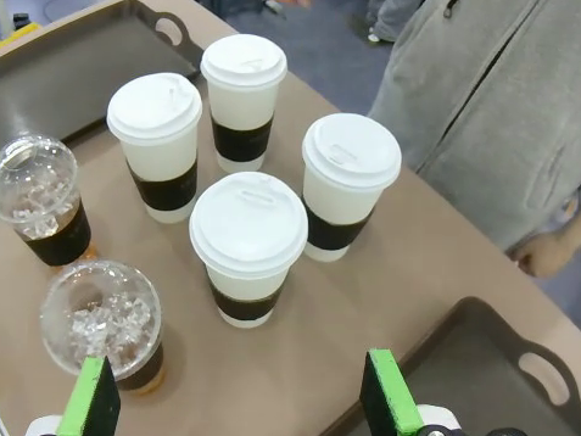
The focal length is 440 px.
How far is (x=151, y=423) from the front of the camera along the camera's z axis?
0.381m

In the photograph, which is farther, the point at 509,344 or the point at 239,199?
the point at 509,344

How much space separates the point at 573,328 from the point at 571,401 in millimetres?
110

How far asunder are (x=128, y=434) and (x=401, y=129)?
0.585 m

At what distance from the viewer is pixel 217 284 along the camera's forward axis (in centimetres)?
35.9

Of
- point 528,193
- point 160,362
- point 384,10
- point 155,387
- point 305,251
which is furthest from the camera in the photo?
point 384,10

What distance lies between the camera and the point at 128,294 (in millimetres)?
298

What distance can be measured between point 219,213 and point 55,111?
43.1 cm

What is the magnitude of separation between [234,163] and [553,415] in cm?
49.7

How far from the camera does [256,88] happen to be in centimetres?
42.5

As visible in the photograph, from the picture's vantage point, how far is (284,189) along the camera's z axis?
0.337 meters

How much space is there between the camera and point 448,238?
539mm

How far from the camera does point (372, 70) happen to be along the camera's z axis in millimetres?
2215

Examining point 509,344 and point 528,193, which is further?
point 528,193

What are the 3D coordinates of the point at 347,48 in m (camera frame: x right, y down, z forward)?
(0.316, -0.937, 2.302)

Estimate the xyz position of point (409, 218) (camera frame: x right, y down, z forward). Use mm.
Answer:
(152, 0, 549)

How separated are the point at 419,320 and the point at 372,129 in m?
0.223

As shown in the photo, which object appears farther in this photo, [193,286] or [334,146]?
[193,286]

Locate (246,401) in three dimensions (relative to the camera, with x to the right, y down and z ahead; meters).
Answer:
(-0.043, 0.179, 0.405)

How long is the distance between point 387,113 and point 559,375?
0.486 meters

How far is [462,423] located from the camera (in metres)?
0.409

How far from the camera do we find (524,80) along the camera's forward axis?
46.8 cm

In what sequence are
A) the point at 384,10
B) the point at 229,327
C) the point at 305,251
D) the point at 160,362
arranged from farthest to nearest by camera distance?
1. the point at 384,10
2. the point at 305,251
3. the point at 229,327
4. the point at 160,362
